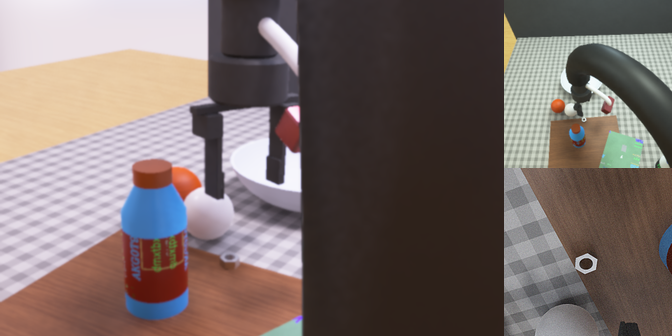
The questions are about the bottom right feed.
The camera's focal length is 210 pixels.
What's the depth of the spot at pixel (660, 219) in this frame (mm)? The depth is 153mm.
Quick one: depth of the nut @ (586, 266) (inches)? Roughly 6.4in from the viewpoint.
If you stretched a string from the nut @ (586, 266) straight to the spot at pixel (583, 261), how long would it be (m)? Somewhere around 0.005m.
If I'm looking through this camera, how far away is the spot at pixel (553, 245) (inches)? 6.2in or so.
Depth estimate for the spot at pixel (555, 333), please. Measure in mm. The depth is 145mm.
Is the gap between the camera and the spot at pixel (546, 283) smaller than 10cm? No.
